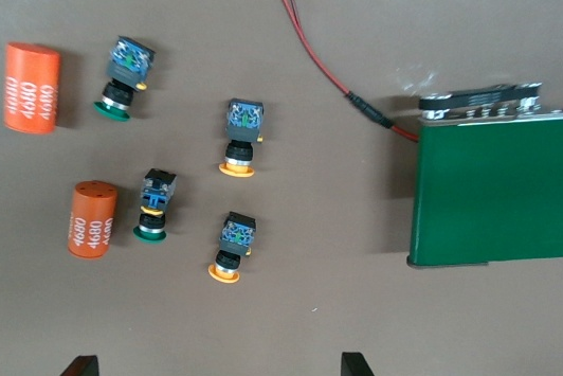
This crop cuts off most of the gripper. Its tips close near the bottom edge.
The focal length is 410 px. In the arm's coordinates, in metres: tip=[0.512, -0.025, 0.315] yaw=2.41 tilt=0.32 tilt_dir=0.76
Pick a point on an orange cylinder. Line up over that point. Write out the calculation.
Orange cylinder: at (32, 65)
Where the gripper would land: (245, 156)
Gap right in the image ≈ -0.201 m
Gap up in the image ≈ 0.097 m
Image right, in the arm's axes = (cos(yaw), sin(yaw)) = (cos(2.41), sin(2.41)) = (-0.744, 0.668)
Image up, in the arm's axes = (-sin(yaw), cos(yaw)) = (-0.668, -0.744)
Move = gap right * image right + gap up * image up = -0.201 * (-0.744, 0.668) + 0.097 * (-0.668, -0.744) = (0.085, -0.206) m
Goal = tip + move = (0.512, -0.025) + (0.085, -0.206) = (0.597, -0.231) m
Distance to move = sqrt(0.085^2 + (-0.206)^2) = 0.223 m
Lined up before moving (within 0.02 m)? 0.223 >= 0.02, so no
